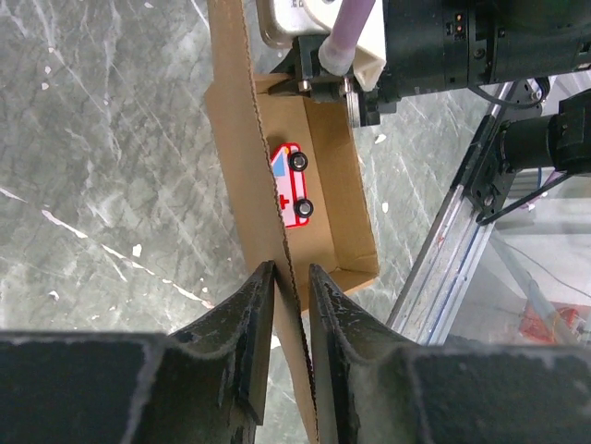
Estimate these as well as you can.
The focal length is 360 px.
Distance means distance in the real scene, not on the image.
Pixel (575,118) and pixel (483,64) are twenty-seven centimetres apart.
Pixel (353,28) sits twelve centimetres from the camera.
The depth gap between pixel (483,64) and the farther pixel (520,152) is twenty-five centimetres.
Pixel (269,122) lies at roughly thirty-one centimetres from the camera.
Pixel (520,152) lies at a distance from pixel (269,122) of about thirty-three centimetres.
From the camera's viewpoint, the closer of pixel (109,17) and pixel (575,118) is pixel (109,17).
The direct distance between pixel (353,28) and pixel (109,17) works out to twenty-one centimetres.
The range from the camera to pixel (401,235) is thirty-nine centimetres.
